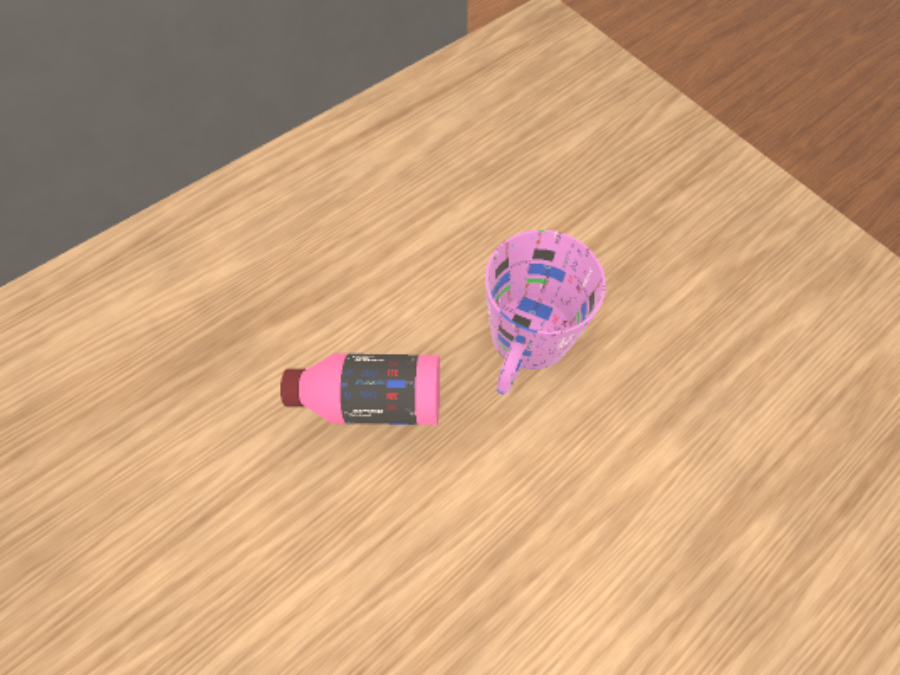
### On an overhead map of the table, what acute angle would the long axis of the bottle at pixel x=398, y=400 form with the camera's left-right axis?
~2°

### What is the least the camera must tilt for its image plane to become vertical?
~65°

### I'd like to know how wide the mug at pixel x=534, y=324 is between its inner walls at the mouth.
~3.3 inches

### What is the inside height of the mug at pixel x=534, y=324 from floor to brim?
~3.4 inches

